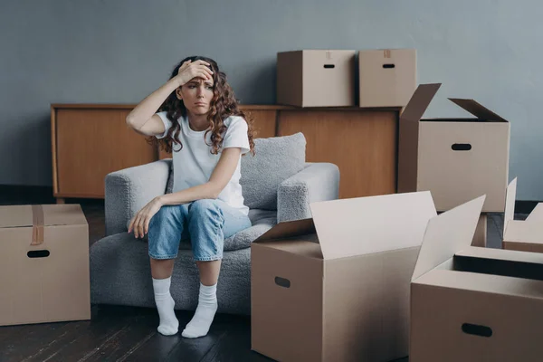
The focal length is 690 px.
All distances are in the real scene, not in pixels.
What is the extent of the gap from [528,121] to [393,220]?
9.80 feet

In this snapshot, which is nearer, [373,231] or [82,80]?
[373,231]

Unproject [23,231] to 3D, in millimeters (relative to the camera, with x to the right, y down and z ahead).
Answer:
(-864, 175, 2402)

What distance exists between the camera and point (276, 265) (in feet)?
6.57

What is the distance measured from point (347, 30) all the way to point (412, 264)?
2.99 metres

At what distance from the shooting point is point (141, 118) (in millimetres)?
2535

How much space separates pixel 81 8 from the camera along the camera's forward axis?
5.07 meters

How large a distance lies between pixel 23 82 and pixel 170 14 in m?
1.27

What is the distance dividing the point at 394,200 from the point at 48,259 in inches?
48.4

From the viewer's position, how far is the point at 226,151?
97.6 inches

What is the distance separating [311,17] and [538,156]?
5.90 feet

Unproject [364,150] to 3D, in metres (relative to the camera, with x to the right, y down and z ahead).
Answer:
(0.61, -0.20, 4.52)

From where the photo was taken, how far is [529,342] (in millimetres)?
1539

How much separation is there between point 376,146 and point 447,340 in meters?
2.95

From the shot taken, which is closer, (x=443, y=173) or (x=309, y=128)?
(x=443, y=173)

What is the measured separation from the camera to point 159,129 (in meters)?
2.61

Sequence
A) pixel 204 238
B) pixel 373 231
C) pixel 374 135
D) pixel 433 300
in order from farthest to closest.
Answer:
pixel 374 135, pixel 204 238, pixel 373 231, pixel 433 300

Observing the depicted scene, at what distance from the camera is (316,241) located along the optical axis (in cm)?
206

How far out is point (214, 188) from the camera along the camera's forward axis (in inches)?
95.1

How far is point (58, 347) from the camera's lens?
7.40 feet

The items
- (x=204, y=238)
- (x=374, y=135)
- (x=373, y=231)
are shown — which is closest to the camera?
(x=373, y=231)

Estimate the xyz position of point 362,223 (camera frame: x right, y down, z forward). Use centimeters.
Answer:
(25, 12, 193)

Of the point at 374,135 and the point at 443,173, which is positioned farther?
the point at 374,135
